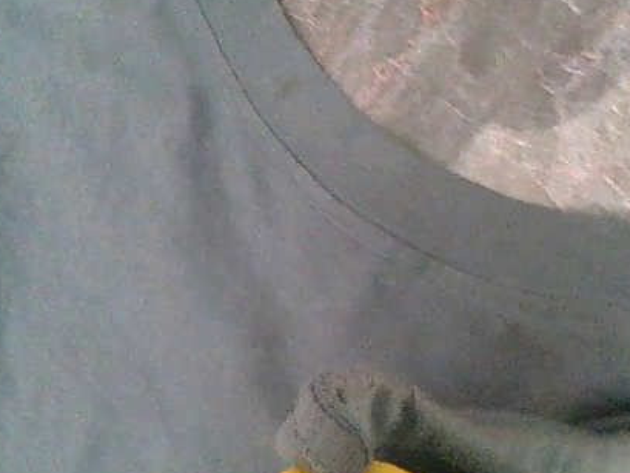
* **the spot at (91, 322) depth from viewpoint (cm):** 23.2
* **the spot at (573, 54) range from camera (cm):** 16.3
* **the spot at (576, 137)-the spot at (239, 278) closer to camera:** spot at (576, 137)
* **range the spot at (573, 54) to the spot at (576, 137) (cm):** 2.3
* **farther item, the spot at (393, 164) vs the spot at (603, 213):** spot at (393, 164)
